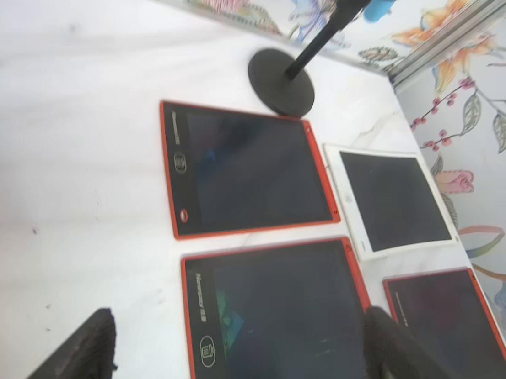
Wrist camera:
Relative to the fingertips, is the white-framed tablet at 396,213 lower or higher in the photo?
higher
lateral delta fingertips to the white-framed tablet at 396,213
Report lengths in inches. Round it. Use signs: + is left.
-9
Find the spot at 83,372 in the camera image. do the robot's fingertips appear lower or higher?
higher
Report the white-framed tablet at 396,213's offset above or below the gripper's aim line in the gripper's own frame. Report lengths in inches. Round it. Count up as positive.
-8
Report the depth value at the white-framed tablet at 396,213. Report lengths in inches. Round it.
18
